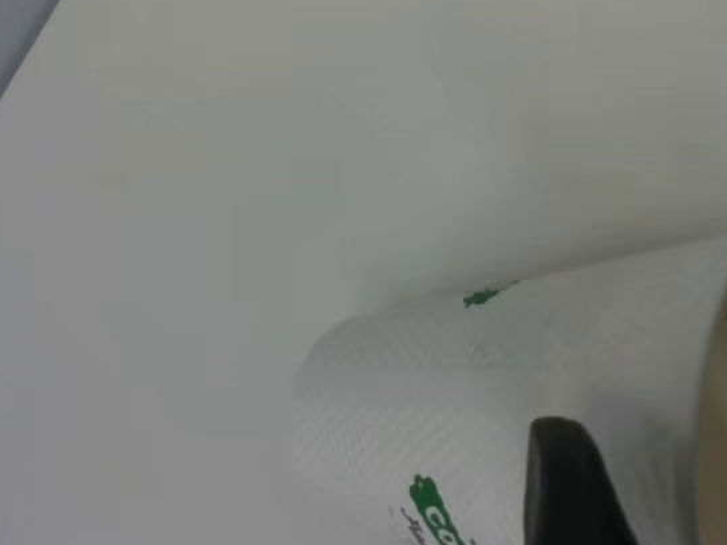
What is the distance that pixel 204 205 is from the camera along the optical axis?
330 millimetres

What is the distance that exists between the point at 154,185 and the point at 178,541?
0.500ft

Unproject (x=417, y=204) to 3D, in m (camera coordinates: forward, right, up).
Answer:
(0.263, 0.017, 0.022)

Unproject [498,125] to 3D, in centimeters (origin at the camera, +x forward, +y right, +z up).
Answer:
(24.2, 4.0, 4.4)

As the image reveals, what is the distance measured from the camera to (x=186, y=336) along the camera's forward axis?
13.40 inches

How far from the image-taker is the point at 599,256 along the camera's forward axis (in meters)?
0.224

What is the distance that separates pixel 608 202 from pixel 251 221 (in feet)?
0.465

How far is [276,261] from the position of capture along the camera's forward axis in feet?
1.000

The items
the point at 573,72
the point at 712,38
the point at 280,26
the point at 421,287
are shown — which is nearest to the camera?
the point at 712,38

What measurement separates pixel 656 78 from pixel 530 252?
0.058 meters

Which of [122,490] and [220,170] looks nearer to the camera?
[220,170]

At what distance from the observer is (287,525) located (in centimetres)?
31.1

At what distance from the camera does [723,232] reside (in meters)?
0.203

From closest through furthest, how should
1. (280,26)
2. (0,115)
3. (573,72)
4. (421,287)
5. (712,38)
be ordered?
(712,38), (573,72), (421,287), (280,26), (0,115)

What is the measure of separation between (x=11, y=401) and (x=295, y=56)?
0.257m

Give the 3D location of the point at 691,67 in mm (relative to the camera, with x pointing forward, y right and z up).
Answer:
(207, 82, 51)

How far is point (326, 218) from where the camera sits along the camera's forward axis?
0.945ft

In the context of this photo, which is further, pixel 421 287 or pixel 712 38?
pixel 421 287

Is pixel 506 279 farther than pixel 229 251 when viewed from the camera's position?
No

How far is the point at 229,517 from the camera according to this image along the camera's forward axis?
332 millimetres

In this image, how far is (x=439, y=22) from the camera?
0.832 feet

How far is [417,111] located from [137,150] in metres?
0.147

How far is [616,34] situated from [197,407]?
216 mm
